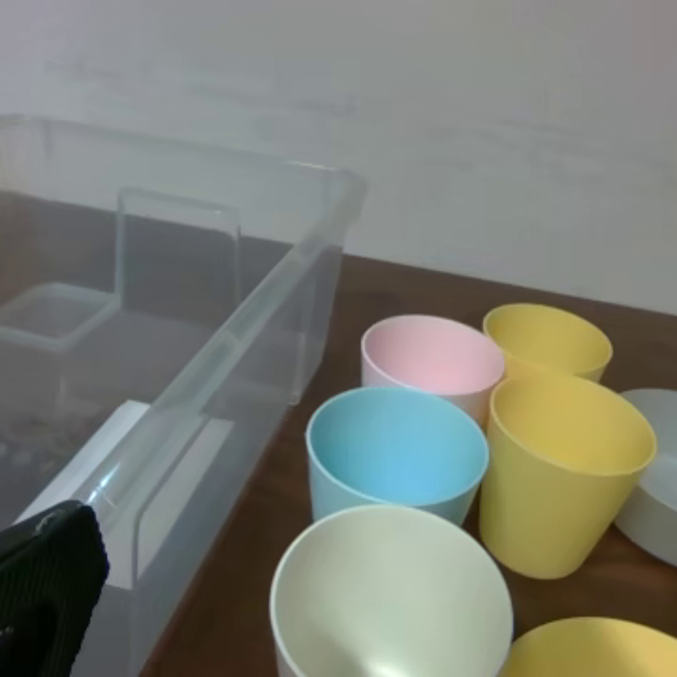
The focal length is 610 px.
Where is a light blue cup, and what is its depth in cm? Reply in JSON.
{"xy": [397, 444], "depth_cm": 29.6}
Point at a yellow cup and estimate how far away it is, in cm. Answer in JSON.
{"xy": [568, 433], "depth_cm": 32.2}
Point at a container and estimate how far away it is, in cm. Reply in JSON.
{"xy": [62, 288], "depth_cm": 48.1}
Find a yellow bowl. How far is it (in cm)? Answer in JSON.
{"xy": [576, 647], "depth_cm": 22.9}
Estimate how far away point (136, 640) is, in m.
0.220
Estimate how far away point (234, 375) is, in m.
0.215
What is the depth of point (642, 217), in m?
0.558
